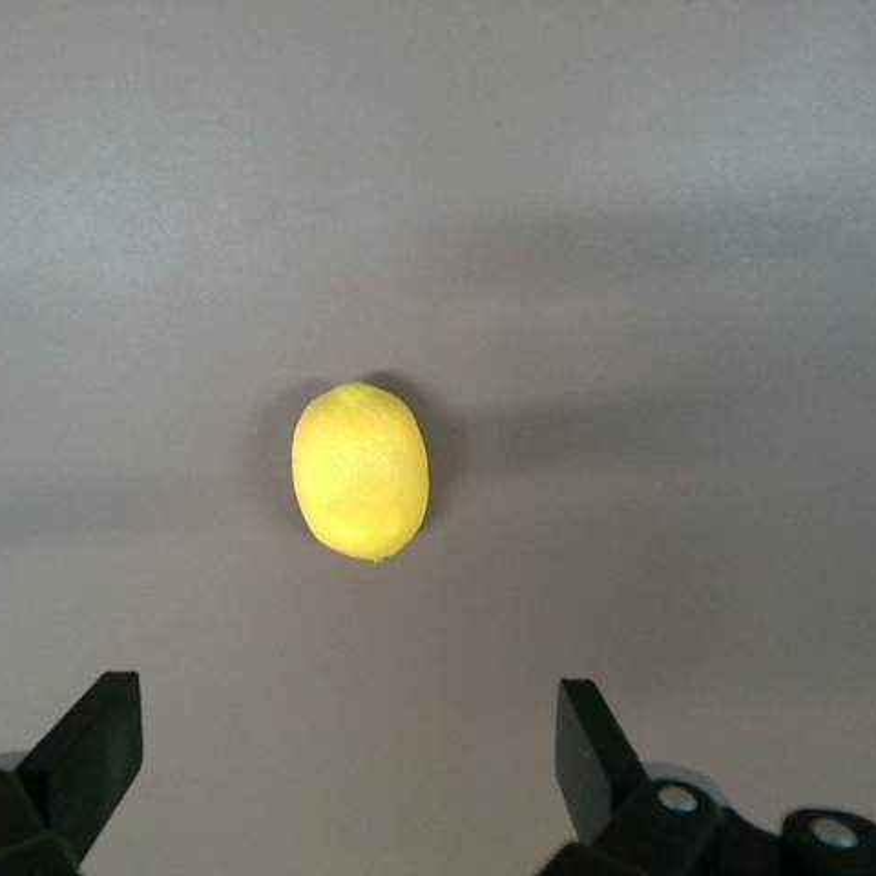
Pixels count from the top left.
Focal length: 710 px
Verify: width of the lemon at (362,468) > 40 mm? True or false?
True.
